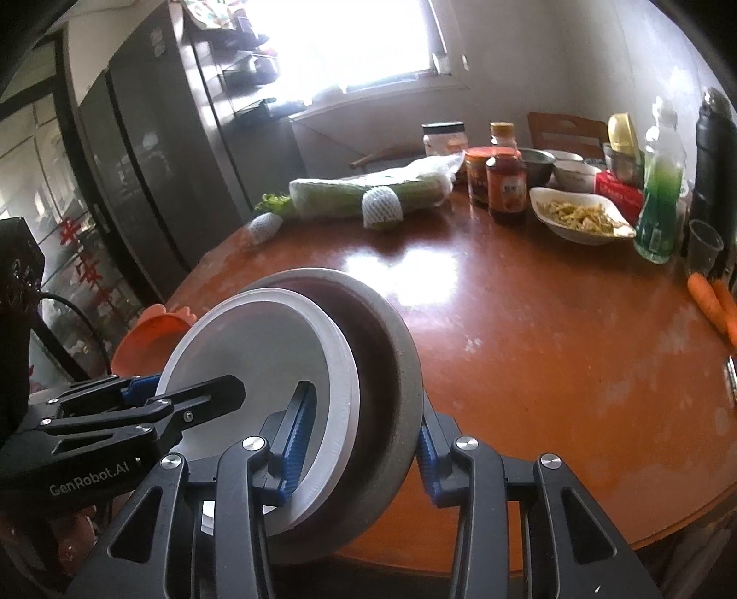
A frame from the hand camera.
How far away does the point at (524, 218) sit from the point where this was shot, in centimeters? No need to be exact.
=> It's 37 centimeters away.
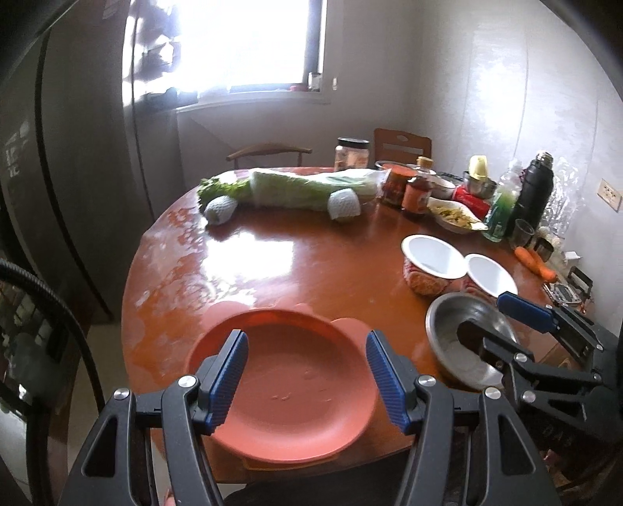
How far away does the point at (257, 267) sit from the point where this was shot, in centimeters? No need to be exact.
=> It's 36 centimeters away.
